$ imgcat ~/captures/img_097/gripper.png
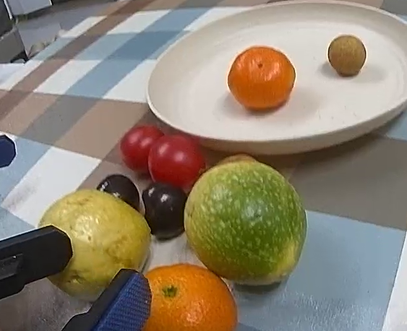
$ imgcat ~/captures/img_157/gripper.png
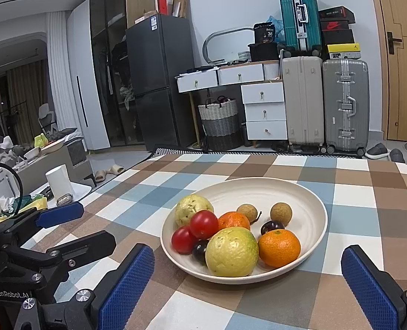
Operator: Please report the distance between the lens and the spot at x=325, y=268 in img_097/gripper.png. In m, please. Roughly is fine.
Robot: 0.15
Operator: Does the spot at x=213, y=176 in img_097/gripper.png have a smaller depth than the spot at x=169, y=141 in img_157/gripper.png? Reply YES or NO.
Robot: YES
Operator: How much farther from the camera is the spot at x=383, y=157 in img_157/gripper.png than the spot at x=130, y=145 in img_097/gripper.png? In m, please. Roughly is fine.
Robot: 1.06
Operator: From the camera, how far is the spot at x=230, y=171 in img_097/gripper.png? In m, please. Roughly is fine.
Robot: 0.14
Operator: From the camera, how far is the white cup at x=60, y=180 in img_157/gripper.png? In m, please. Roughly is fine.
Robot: 0.73
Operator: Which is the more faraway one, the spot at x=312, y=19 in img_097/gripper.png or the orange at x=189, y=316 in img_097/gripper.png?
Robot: spot at x=312, y=19 in img_097/gripper.png
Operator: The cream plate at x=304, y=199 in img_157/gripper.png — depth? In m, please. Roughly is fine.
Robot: 0.28
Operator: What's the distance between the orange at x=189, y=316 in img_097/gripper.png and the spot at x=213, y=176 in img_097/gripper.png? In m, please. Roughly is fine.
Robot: 0.05
